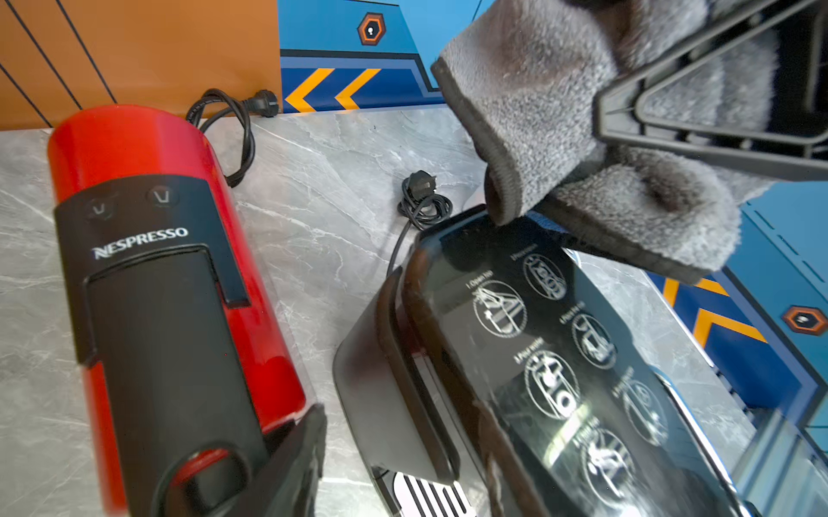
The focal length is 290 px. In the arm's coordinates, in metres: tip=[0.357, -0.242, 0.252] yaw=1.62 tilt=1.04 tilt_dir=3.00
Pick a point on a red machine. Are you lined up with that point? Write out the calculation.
Red machine: at (134, 224)
Where the gripper would land if it went straight down: (330, 433)
Error right in the image ≈ -0.114 m
Error up in the image ≈ 0.070 m
Image right, in the arm's axes = (cos(yaw), sin(yaw)) = (cos(1.62), sin(1.62)) = (-0.049, 0.999)
Image up, in the arm's axes = (-sin(yaw), cos(yaw)) = (-0.999, -0.049)
Move = error right * image right + error up * image up = -0.114 * (-0.049, 0.999) + 0.070 * (-0.999, -0.049) = (-0.064, -0.117) m
New position = tip + move = (0.357, -0.242) + (-0.064, -0.117) = (0.293, -0.359) m
Length of the move = sqrt((-0.064)^2 + (-0.117)^2) = 0.133 m
Lined up (within 0.02 m)? 0.133 >= 0.02, so no
